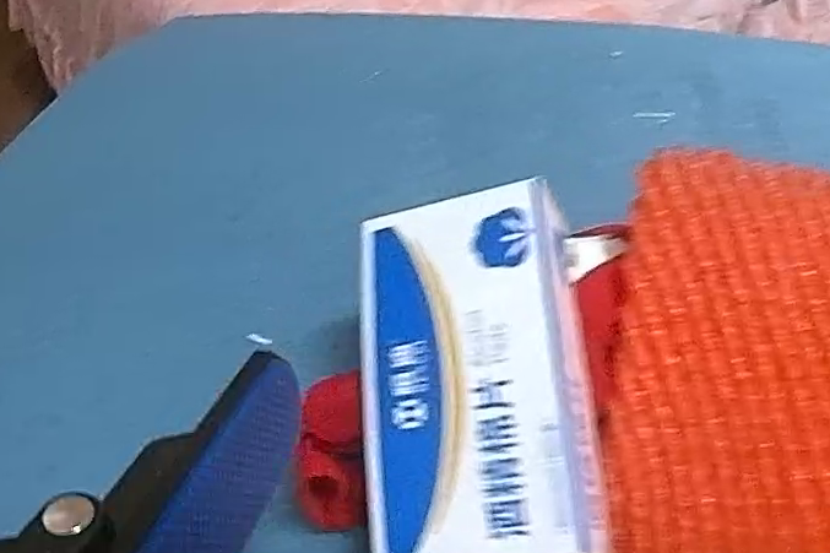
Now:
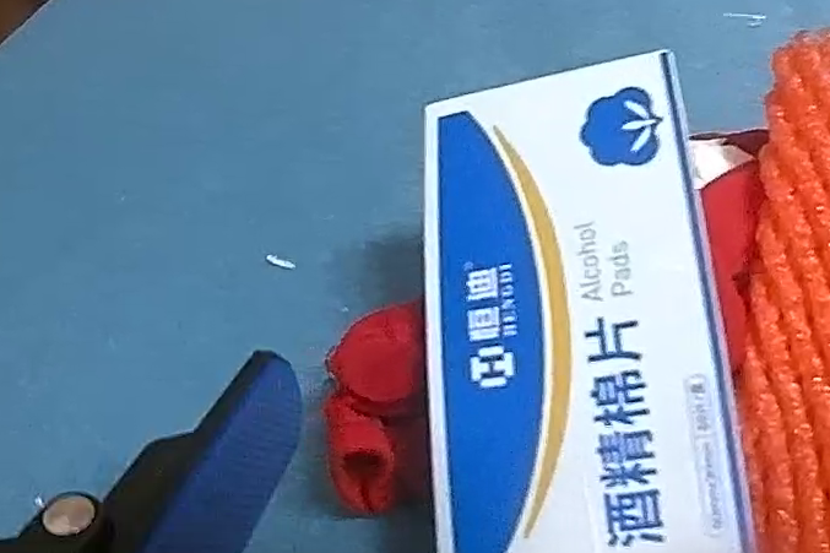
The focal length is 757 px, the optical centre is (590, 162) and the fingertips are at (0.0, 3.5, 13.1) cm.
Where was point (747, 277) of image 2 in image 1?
[612, 346]
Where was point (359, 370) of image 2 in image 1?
[319, 419]
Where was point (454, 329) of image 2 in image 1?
[383, 387]
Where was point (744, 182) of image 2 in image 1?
[613, 271]
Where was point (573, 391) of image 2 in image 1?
[464, 431]
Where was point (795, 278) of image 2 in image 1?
[648, 347]
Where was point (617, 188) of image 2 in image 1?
[497, 284]
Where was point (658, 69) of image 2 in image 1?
[531, 193]
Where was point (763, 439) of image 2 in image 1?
[624, 468]
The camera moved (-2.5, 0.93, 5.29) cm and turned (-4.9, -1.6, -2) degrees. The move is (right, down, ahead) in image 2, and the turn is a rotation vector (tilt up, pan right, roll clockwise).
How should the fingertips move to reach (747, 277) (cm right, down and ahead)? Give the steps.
Match in image 1: (612, 346)
Lens distortion: small
Without the rotation = (612, 346) rotated by (4.9, 1.6, 2) degrees = (627, 280)
Parallax in x = 627 − 747 = -120 px
Pixels from centre = 627 − 590 = 37 px
Depth = (focal length × move right − pixels from centre × move ahead) / parallax = (757 × (-2.5) − 37 × 5.29) / (-120) = (-1892.5 − 195.73) / (-120) = -2088.23 / (-120) = 17.4 cm
Right of the camera = (x − centre x) × depth / focal length = (747 − 590) × 17.4 / 757 = 3.6 cm
Down from the camera = (y − centre y) × depth / focal length = (277 − 162) × 17.4 / 757 = 2.6 cm
From the fingertips = (right, down, depth) − fingertips = (3.6, 2.6, 17.4) − (0.0, 3.5, 13.1) = (3.6, -0.9, 4.3) cm
Is that point where the fingertips would close? no
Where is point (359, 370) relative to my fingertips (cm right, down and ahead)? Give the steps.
Match in image 1: (319, 419)
Lens distortion: too large to triangulate
Depth ≈ 13.9 cm
Right of the camera ≈ -4.5 cm
Down from the camera ≈ 4.1 cm
From the fingertips = (right, down, depth) − fingertips = (-4.5, 4.1, 13.9) − (0.0, 3.5, 13.1) = (-4.5, 0.6, 0.8) cm
Is that point where the fingertips would close? maybe
